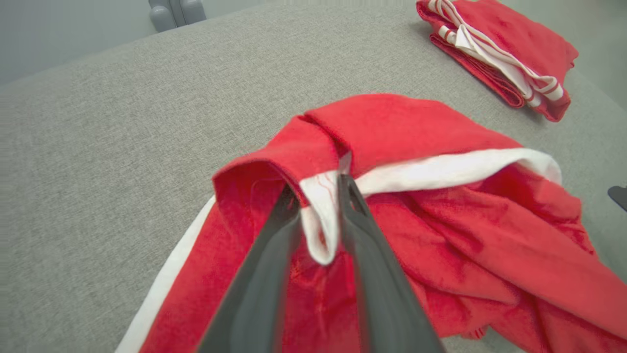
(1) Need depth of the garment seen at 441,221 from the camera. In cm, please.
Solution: 11.3 cm
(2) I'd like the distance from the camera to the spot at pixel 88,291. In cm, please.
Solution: 11.5 cm
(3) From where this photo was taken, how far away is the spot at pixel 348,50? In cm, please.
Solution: 23.7 cm
